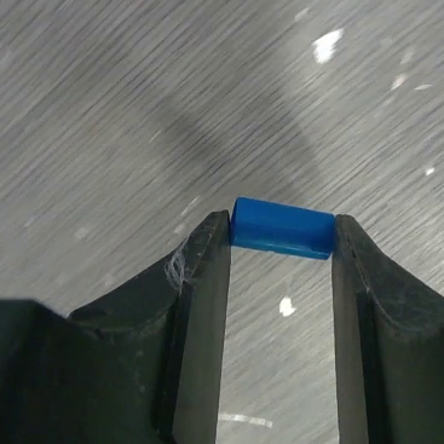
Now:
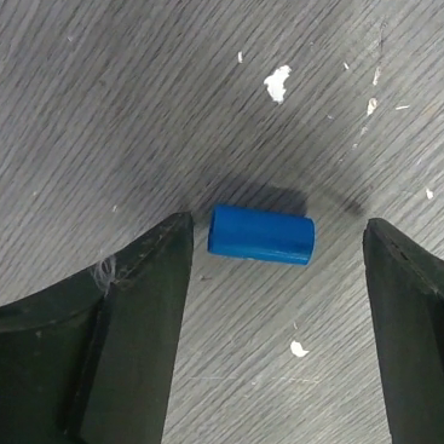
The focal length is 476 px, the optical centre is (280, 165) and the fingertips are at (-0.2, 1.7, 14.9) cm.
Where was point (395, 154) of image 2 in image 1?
[409, 127]
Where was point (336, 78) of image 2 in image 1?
[376, 50]
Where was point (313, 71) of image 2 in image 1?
[359, 40]
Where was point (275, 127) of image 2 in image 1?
[314, 86]
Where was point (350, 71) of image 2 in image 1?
[388, 46]
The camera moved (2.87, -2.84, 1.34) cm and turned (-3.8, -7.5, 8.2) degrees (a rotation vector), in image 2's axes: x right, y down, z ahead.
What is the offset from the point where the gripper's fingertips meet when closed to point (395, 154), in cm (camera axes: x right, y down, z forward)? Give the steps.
Same point in image 1: (409, 127)
Lens distortion: small
Without the rotation = (409, 127) rotated by (3.8, 7.5, -8.2) degrees = (470, 69)
Shift in y = 69 - 154 = -85 px
Pixels from centre = 69 - 165 = -96 px
Depth = (focal length × move down - pixels from centre × move ahead) / shift = (476 × (-2.84) - (-96) × 1.34) / (-85) = (-1351.84 - (-128.64)) / (-85) = -1223.2 / (-85) = 14.4 cm
Right of the camera = (x - centre x) × depth / focal length = (395 - 280) × 14.4 / 476 = 3.5 cm
Down from the camera = (y - centre y) × depth / focal length = (154 - 165) × 14.4 / 476 = -0.3 cm
From the fingertips = (right, down, depth) - fingertips = (3.5, -0.3, 14.4) - (-0.2, 1.7, 14.9) = (3.7, -2.0, -0.5) cm
Between the fingers? maybe
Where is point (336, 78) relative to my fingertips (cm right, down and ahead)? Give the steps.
Same point in image 1: (376, 50)
Lens distortion: small
Without the rotation = (376, 50) rotated by (3.8, 7.5, -8.2) degrees = (424, -6)
Shift in x = 424 - 336 = 88 px
Pixels from centre = 424 - 280 = 144 px
Depth = (focal length × move right - pixels from centre × move ahead) / shift = (476 × 2.87 - 144 × 1.34) / 88 = (1366.12 - 192.96) / 88 = 1173.16 / 88 = 13.3 cm
Right of the camera = (x - centre x) × depth / focal length = (336 - 280) × 13.3 / 476 = 1.6 cm
Down from the camera = (y - centre y) × depth / focal length = (78 - 165) × 13.3 / 476 = -2.4 cm
From the fingertips = (right, down, depth) - fingertips = (1.6, -2.4, 13.3) - (-0.2, 1.7, 14.9) = (1.8, -4.1, -1.6) cm
Between the fingers? no
